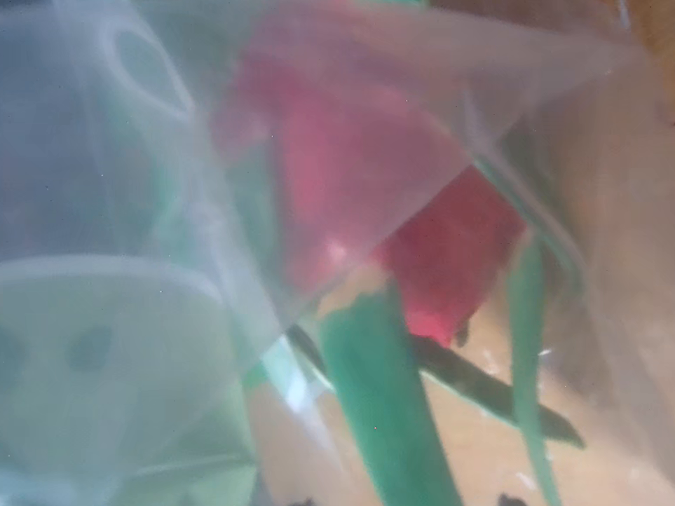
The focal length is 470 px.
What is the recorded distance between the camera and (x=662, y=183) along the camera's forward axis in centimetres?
12.1

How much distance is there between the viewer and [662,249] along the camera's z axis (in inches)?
4.90

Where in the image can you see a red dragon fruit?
[367, 171]

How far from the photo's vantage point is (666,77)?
116 mm

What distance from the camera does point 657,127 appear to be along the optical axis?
120 mm

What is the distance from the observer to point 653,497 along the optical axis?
0.461 ft
